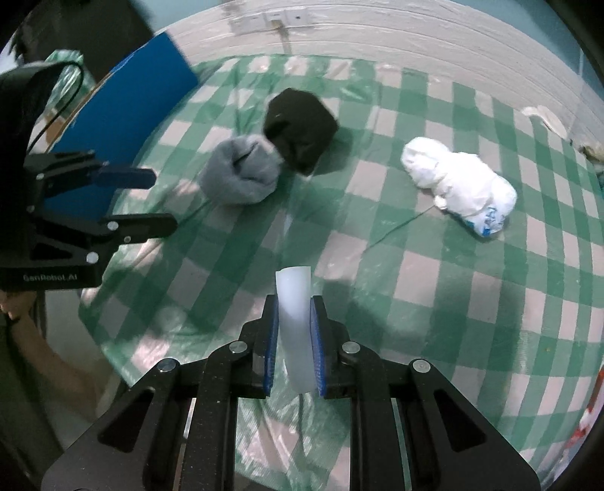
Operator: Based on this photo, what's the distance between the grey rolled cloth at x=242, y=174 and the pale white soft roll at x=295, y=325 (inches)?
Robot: 4.5 inches
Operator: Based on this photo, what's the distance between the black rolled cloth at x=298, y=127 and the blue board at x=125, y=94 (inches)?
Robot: 9.1 inches
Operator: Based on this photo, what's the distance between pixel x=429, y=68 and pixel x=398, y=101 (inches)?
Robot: 6.7 inches
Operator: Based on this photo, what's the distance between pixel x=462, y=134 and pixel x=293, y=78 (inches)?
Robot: 7.6 inches
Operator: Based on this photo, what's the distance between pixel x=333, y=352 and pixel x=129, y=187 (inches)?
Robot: 7.6 inches
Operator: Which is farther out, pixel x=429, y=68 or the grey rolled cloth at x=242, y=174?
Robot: pixel x=429, y=68
